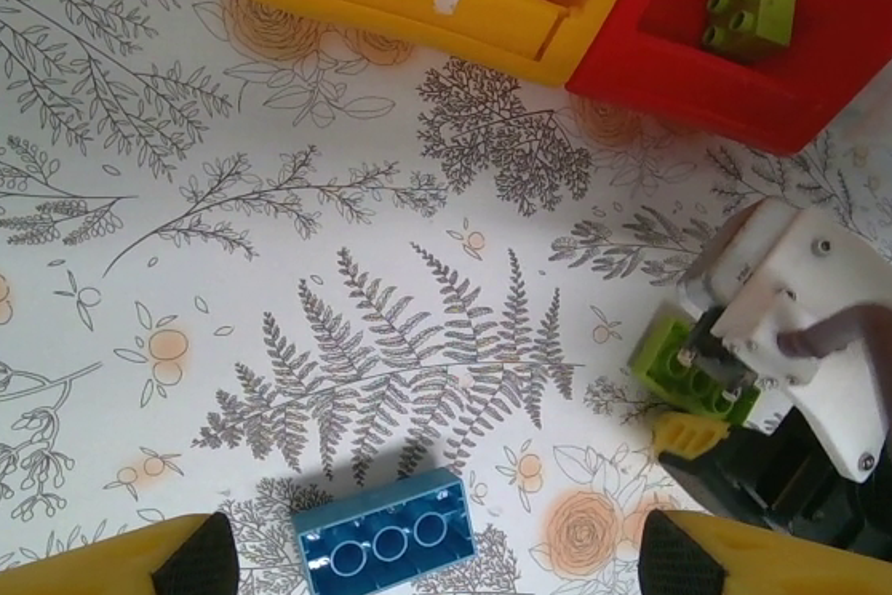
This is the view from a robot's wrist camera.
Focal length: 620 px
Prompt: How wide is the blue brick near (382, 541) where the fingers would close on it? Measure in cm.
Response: It's about 3.5 cm across.

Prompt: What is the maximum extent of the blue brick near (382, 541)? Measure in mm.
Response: I make the blue brick near (382, 541) about 64 mm.

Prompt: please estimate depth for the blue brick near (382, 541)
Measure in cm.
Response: I'd estimate 23.0 cm.

